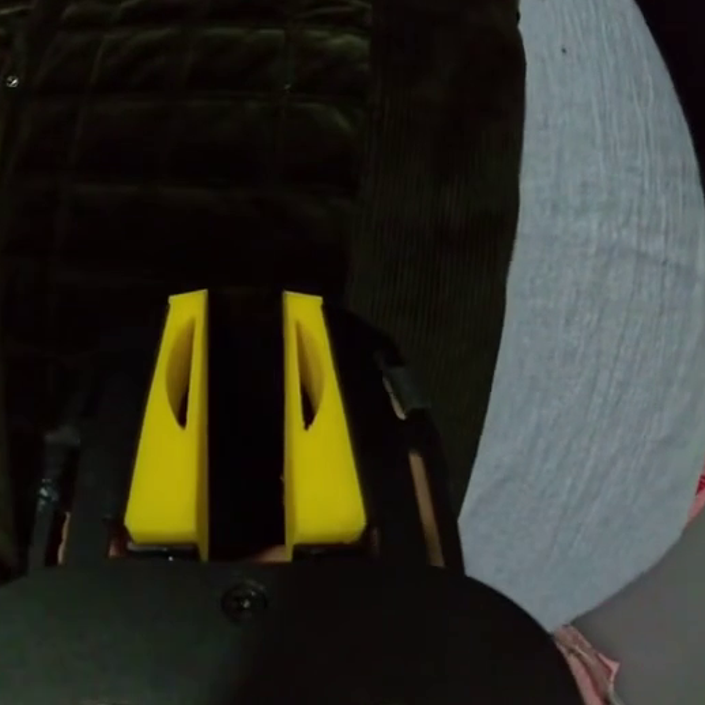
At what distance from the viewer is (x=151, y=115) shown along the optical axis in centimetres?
15.1

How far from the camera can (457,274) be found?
0.189m

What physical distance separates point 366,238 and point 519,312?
9.5 centimetres

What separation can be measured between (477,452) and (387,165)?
161 millimetres

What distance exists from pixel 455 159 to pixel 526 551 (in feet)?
0.800

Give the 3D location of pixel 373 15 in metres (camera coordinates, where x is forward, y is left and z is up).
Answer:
(0.162, -0.024, 0.182)

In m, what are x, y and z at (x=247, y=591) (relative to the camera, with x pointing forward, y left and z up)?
(0.049, 0.014, -0.036)

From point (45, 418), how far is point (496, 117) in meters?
0.312

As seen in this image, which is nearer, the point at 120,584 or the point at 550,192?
the point at 120,584

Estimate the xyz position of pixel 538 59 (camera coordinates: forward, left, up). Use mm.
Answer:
(188, -132, 177)

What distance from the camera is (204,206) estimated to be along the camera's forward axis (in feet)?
0.543

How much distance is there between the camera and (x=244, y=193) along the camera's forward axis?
0.548 ft

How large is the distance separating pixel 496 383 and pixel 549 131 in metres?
0.151

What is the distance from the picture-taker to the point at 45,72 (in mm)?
133

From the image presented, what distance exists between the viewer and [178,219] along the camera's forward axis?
0.540 ft

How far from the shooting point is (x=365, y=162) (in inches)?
6.84

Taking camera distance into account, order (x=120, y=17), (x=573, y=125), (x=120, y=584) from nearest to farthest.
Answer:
(x=120, y=584) → (x=120, y=17) → (x=573, y=125)

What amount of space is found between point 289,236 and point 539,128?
0.165m

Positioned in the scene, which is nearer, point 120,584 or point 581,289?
point 120,584

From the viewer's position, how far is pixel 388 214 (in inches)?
7.09

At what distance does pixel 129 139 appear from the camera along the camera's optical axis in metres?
0.152

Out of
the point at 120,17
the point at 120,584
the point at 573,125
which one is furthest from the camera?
the point at 573,125
